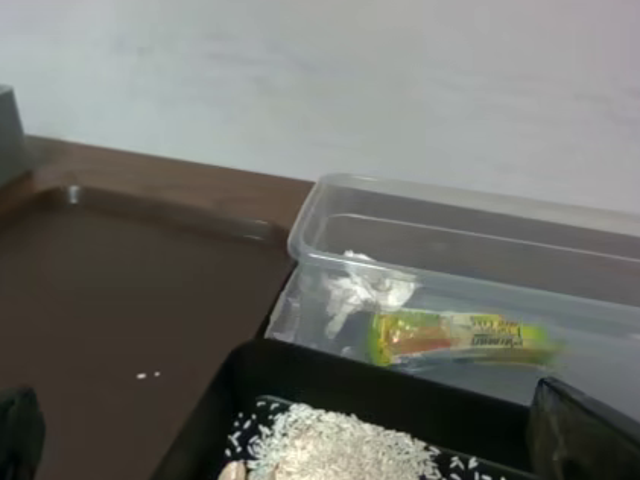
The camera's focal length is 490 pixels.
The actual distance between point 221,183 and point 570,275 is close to 15.3 inches.
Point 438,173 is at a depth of 23.3 inches.
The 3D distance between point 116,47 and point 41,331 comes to 16.5 inches.
